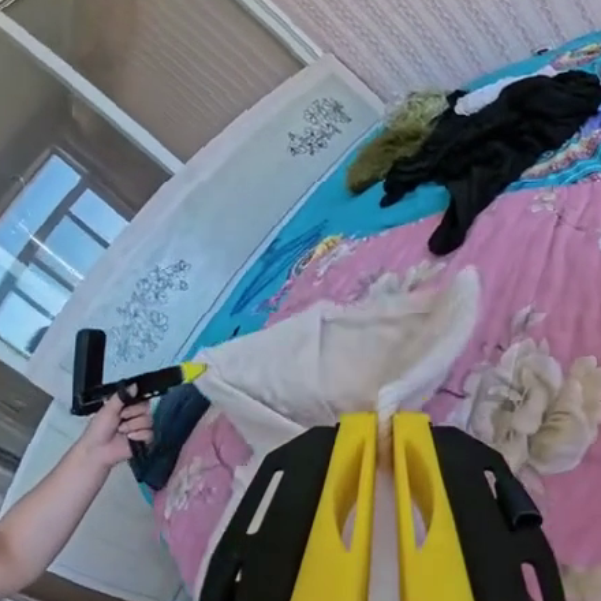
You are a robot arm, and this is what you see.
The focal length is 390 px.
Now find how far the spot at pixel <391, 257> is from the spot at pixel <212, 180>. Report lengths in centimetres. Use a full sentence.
A string stretched from the spot at pixel <212, 180> to the spot at pixel <391, 257> would measure 102 centimetres.

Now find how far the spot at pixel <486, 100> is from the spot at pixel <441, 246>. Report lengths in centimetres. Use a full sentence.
A string stretched from the spot at pixel <441, 246> to the spot at pixel <486, 100> would measure 66 centimetres.

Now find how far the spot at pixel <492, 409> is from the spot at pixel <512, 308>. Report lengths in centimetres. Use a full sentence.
A string stretched from the spot at pixel <512, 308> to the spot at pixel <492, 409> would measure 13 centimetres.

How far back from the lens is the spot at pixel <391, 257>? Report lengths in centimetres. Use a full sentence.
Looking through the camera, the spot at pixel <391, 257> is about 73 centimetres away.

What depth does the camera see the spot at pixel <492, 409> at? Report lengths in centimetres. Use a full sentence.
Along the camera's viewing axis, the spot at pixel <492, 409> is 34 centimetres out.

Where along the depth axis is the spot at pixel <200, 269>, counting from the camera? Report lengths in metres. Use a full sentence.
The spot at pixel <200, 269> is at a depth of 1.46 metres.

